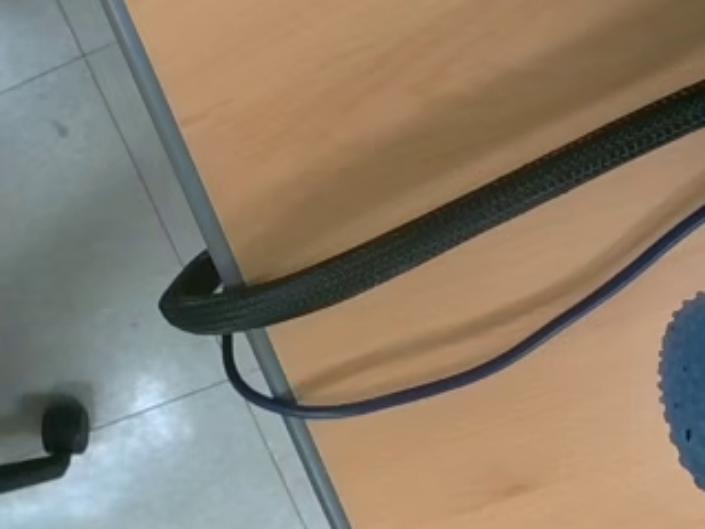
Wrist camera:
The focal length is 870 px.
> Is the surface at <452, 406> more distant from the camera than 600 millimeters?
No
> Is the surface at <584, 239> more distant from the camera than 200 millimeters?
Yes
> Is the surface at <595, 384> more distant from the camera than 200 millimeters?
Yes
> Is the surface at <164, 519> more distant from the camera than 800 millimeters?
Yes
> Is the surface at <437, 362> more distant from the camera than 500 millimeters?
No
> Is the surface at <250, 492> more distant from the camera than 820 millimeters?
Yes
